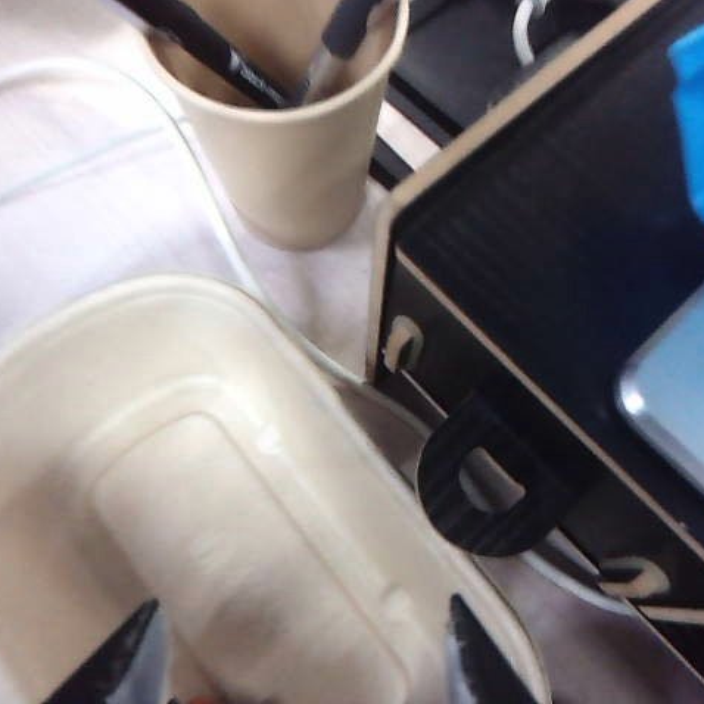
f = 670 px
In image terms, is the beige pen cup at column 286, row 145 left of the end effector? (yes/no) Yes.
